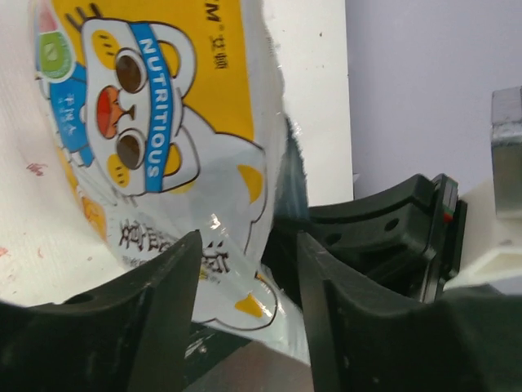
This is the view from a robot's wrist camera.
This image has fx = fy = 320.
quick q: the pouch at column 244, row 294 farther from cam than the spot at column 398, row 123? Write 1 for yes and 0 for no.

0

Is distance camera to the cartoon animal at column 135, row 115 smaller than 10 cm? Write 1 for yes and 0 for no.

0

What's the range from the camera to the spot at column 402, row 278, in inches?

Maybe 5.6 in.

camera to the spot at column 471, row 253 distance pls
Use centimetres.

Around 13.1 cm.

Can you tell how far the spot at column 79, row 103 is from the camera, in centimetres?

22.6 cm or so.

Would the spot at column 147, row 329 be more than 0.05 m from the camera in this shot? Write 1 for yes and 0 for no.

1

